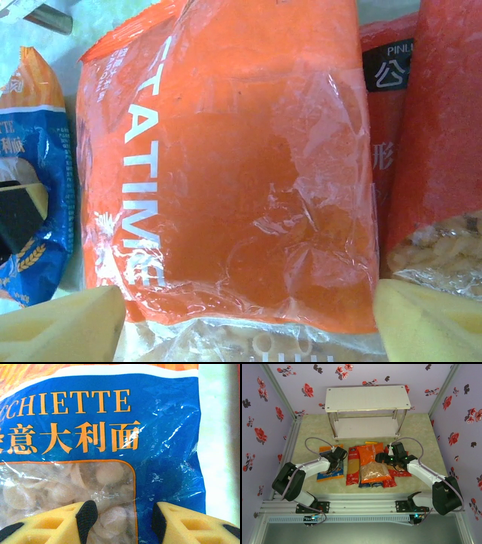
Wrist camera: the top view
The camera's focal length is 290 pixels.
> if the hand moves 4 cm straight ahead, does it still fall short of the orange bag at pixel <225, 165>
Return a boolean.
false
